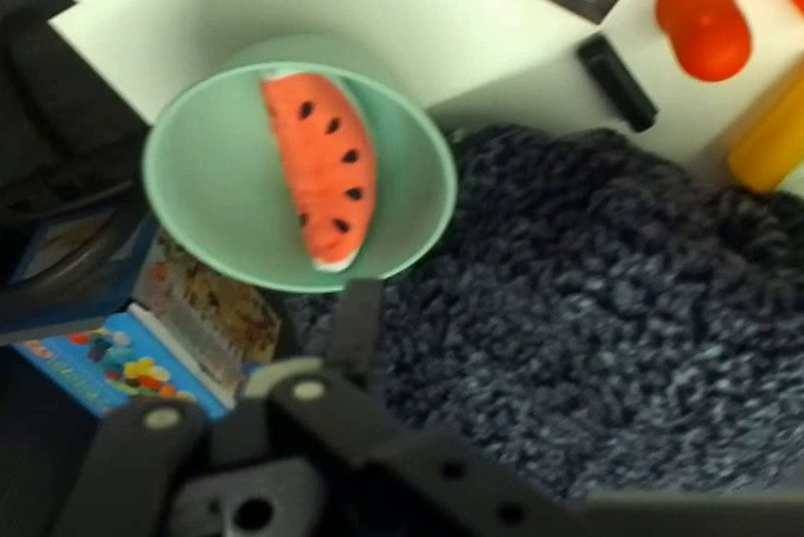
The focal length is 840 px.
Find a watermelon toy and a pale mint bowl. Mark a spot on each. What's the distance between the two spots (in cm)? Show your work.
Watermelon toy: pixel (325, 171), depth ≈ 48.4 cm
Pale mint bowl: pixel (206, 183), depth ≈ 49.1 cm
Difference in the image plane ≈ 7.1 cm
Depth difference = 49.1 - 48.4 = 0.7 cm
Total distance = sqrt(difference in the image plane^2 + depth difference^2) = sqrt(7.1^2 + 0.7^2) = 7.1 cm
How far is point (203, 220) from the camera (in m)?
0.488
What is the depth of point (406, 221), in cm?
50.4
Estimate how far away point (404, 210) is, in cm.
50.9
